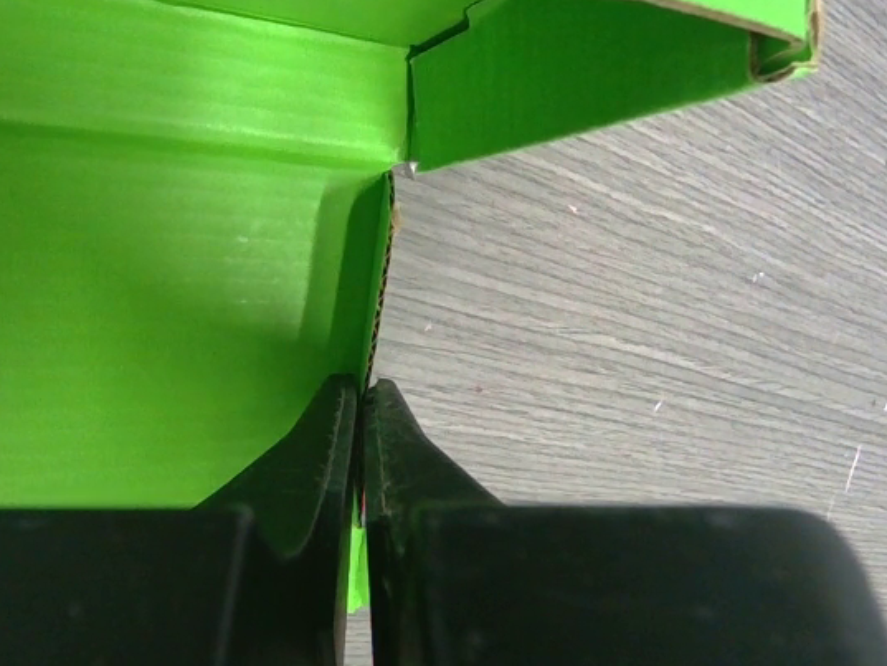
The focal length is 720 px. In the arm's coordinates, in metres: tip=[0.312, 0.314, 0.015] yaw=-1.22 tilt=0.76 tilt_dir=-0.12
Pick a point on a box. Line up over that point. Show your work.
Box: at (55, 118)
Going straight down, the gripper lands at: (347, 388)
Offset right in the picture ~ -0.053 m
Offset up in the picture ~ 0.056 m
Picture right, in the arm's axes = (cos(yaw), sin(yaw)) = (cos(-1.22), sin(-1.22)) = (0.344, -0.939)
Picture up, in the arm's axes = (-sin(yaw), cos(yaw)) = (0.939, 0.344)
Move = offset right * picture right + offset up * picture up = -0.053 * (0.344, -0.939) + 0.056 * (0.939, 0.344) = (0.034, 0.069) m
New position = tip + move = (0.312, 0.314) + (0.034, 0.069) = (0.346, 0.383) m
Distance to move = sqrt(0.034**2 + 0.069**2) = 0.077 m
Already lined up (within 0.02 m)? 0.077 >= 0.02, so no
